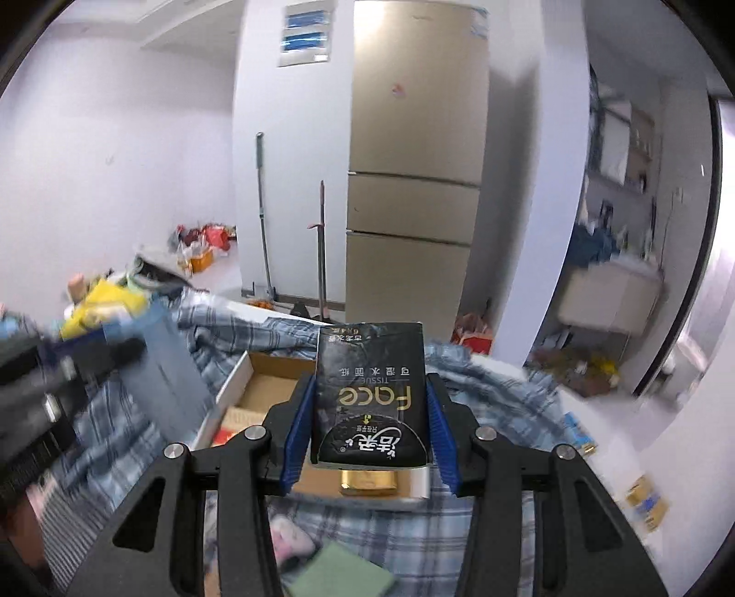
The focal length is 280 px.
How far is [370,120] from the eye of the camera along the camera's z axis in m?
0.904

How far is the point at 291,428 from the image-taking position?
0.082m

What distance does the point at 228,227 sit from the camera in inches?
119.87

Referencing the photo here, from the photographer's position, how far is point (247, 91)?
4.223 feet

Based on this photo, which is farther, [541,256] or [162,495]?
[541,256]

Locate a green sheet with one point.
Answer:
(344, 572)

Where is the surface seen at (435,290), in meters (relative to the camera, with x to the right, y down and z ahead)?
(0.302, -0.071, 1.204)

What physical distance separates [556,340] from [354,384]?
2062 mm

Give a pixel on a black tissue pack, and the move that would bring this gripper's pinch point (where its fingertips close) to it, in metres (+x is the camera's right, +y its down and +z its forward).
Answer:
(370, 391), offset (0.000, -0.003, -0.019)

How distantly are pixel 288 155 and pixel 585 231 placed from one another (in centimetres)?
166.7

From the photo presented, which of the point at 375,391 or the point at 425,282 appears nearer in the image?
the point at 375,391

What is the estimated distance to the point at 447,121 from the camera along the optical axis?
33.64 inches

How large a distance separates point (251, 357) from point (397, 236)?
0.878m

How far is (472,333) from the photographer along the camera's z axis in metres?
1.390

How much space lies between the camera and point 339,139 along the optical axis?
1.396 meters

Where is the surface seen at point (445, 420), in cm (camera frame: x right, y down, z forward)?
(2.6, 3.8, 8.7)

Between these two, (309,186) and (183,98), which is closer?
(309,186)

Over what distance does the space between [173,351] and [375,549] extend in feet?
0.808

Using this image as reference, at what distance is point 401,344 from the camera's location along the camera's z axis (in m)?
0.124
